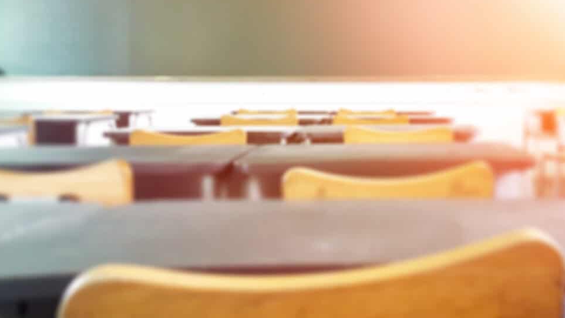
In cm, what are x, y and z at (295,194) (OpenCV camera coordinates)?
(2, 6, 94)

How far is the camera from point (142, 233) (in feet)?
2.15

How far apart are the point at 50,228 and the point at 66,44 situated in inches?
35.6

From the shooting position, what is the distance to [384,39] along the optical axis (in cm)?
209

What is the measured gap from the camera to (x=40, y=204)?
32.2 inches

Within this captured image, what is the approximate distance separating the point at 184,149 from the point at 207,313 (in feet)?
2.78

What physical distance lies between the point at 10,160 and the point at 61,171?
250 mm

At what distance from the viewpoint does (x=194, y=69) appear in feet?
4.22

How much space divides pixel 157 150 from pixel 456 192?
0.56 m

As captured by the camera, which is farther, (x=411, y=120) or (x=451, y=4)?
(x=451, y=4)

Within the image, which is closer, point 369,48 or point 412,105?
point 412,105

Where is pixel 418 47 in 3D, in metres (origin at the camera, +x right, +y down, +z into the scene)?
(0.50, -0.41, 2.19)

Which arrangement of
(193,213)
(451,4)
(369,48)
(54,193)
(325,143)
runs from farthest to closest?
(451,4)
(369,48)
(325,143)
(54,193)
(193,213)

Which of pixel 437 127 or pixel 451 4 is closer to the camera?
pixel 437 127

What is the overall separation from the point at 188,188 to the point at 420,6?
143cm

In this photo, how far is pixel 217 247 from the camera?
58cm

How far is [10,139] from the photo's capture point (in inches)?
52.0

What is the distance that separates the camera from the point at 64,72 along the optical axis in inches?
53.4

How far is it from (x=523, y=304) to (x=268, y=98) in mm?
631

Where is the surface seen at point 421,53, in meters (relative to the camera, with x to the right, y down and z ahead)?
(0.48, -0.36, 2.04)

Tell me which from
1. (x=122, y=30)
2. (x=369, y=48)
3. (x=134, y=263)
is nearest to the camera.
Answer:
(x=134, y=263)

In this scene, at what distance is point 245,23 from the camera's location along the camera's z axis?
2.22m

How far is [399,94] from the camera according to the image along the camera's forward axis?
1.06 metres
